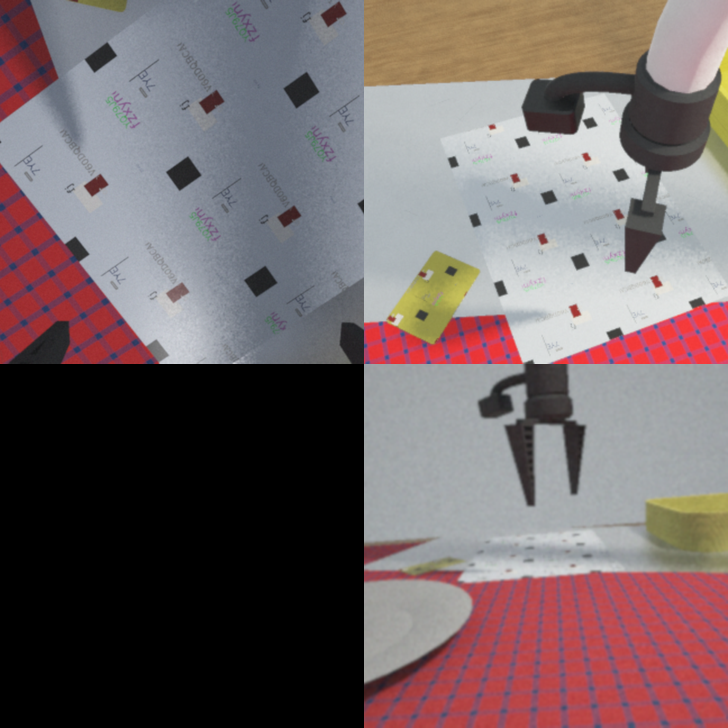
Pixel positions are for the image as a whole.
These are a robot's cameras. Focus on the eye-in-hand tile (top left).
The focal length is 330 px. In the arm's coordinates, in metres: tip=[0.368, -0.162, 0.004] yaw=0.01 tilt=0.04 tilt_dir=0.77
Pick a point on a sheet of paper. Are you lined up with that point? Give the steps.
Sheet of paper: at (229, 164)
Where the gripper would land: (190, 252)
Error right in the picture ≈ 0.024 m
Error up in the picture ≈ 0.055 m
Picture right, in the arm's axes = (cos(yaw), sin(yaw)) = (cos(0.01), sin(0.01)) = (1.000, 0.010)
Picture up, in the arm's axes = (-sin(yaw), cos(yaw)) = (-0.010, 1.000)
Move = error right × picture right + error up × picture up = 0.024 × (1.000, 0.010) + 0.055 × (-0.010, 1.000) = (0.023, 0.055) m
Target = tip + move = (0.368, -0.162) + (0.023, 0.055) = (0.391, -0.107) m
Distance to move = √(0.023² + 0.055²) = 0.060 m
Lined up (within 0.02 m)? 0.060 ≥ 0.02, so no
